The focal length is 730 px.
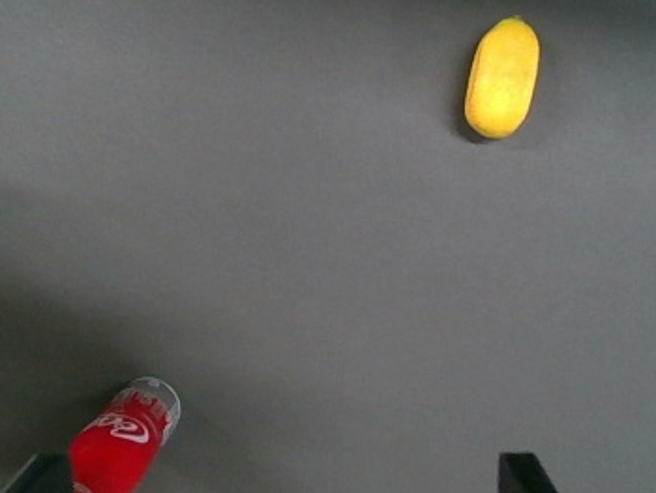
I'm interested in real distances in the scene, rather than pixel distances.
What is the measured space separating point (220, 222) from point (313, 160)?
8.9 cm

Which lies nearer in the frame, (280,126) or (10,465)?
(280,126)

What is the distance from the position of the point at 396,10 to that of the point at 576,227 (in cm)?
22.3

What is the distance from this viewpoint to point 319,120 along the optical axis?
56.6 cm

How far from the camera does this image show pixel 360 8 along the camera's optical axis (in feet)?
1.820

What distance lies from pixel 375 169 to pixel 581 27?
195mm

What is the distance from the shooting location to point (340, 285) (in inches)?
22.92

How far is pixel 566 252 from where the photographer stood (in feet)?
1.897

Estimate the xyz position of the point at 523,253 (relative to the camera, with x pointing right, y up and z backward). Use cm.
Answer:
(15.6, -0.6, -57.9)

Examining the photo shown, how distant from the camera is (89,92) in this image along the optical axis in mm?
563

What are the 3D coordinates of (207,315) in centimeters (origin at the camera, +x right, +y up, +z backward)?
(-9.8, -5.6, -58.6)

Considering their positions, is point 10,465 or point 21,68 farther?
point 10,465

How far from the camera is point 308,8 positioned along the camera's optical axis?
55.5 cm

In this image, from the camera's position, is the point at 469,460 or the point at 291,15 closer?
the point at 291,15

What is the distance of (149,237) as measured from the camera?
0.578 m

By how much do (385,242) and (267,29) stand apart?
0.629 ft

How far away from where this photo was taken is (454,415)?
0.596 m

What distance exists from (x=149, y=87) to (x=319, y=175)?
0.151 metres

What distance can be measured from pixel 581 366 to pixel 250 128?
1.080 ft

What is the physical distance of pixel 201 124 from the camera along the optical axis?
566 millimetres

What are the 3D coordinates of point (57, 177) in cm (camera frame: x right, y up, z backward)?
(-21.6, 5.6, -57.3)
